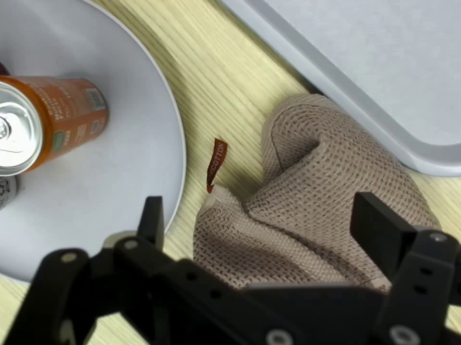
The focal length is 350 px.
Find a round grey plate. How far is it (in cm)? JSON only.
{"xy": [57, 37], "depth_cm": 27.9}
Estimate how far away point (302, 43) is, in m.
0.250
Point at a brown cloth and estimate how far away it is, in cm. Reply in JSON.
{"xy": [275, 237], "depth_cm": 26.5}
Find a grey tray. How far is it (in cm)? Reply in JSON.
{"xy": [396, 55], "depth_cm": 25.0}
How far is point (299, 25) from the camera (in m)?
0.252
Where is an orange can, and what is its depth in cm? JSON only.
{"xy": [25, 118], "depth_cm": 19.2}
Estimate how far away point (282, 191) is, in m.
0.239
